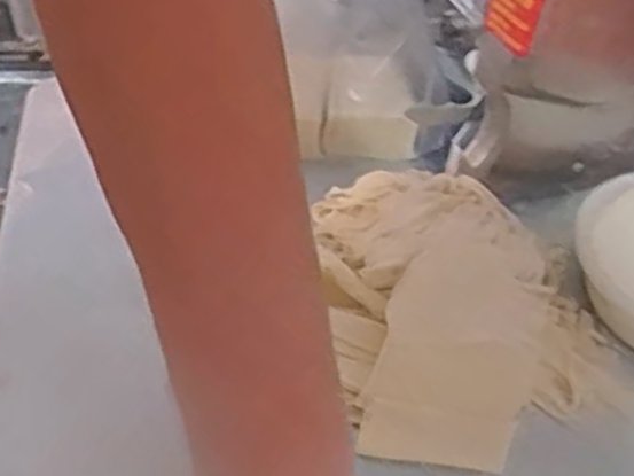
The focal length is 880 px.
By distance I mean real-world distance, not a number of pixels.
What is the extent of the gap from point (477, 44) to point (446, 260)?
162 millimetres

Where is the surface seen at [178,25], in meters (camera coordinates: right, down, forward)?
(-0.047, -0.072, 0.295)

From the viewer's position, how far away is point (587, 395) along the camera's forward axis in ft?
2.139

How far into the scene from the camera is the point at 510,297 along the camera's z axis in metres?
0.638

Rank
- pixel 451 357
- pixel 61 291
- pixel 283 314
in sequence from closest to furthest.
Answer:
1. pixel 283 314
2. pixel 451 357
3. pixel 61 291

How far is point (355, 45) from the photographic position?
0.754 metres

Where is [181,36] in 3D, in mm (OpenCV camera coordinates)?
(-46, -68, 295)

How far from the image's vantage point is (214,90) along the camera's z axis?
0.965 ft

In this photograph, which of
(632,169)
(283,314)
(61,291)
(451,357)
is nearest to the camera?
(283,314)

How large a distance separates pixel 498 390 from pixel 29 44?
91.7 cm

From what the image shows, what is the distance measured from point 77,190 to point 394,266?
29.2 cm

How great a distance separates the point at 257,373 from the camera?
28.9cm

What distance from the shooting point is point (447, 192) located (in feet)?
2.290

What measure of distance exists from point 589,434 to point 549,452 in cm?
3.8

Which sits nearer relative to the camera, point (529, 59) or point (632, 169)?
point (529, 59)

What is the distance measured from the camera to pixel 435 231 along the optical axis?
0.658 metres

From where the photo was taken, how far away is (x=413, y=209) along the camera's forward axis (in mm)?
684

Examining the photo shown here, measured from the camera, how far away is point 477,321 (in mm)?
610

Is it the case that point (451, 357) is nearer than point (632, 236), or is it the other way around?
point (451, 357)

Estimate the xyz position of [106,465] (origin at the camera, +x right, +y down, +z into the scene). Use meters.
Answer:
(-0.140, 0.150, 0.581)

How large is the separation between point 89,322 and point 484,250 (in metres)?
0.299

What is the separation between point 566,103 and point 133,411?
39.5cm

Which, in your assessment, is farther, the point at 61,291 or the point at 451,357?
the point at 61,291
